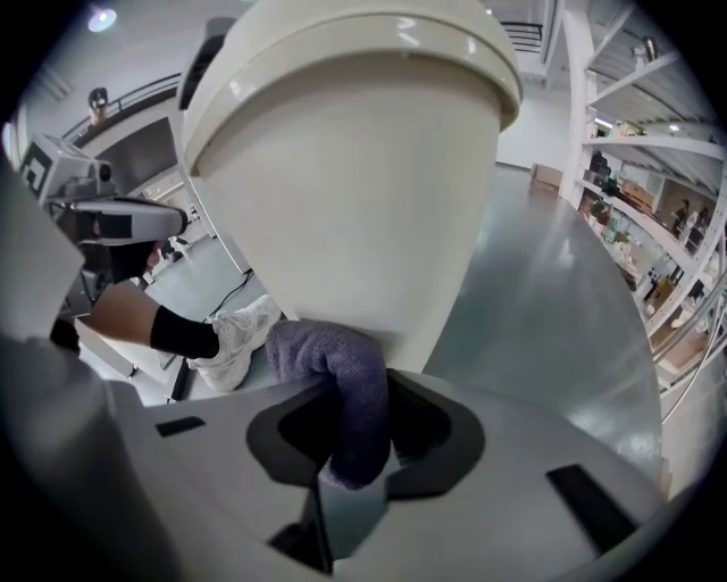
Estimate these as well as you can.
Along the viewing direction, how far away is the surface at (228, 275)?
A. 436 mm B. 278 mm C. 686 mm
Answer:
C. 686 mm
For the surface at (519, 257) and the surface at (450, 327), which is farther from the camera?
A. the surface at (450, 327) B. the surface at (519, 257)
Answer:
B. the surface at (519, 257)
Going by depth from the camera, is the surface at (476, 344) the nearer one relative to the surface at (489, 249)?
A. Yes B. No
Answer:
A. Yes
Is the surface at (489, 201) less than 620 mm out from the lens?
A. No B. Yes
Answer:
A. No
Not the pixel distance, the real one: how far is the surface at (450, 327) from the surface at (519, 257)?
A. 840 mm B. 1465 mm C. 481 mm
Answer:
C. 481 mm
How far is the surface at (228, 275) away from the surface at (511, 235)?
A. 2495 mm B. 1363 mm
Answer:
B. 1363 mm
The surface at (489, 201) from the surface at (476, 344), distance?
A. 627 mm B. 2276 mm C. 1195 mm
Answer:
C. 1195 mm
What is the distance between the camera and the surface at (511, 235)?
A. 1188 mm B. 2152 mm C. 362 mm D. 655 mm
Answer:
D. 655 mm
